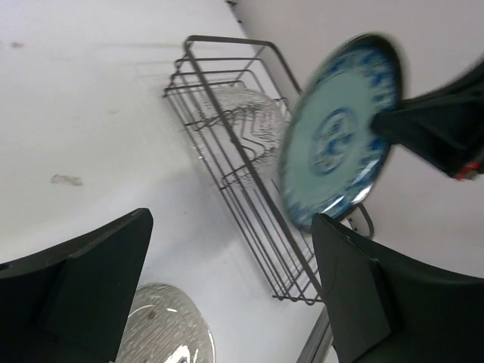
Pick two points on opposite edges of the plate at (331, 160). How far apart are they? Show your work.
Real size ≈ 14.3 cm
Opposite edges: (305, 229), (376, 35)
Size in the image = √((376 - 305)² + (229 - 35)²) = 207 px
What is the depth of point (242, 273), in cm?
44.1
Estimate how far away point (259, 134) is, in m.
0.602
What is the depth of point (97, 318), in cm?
9.8
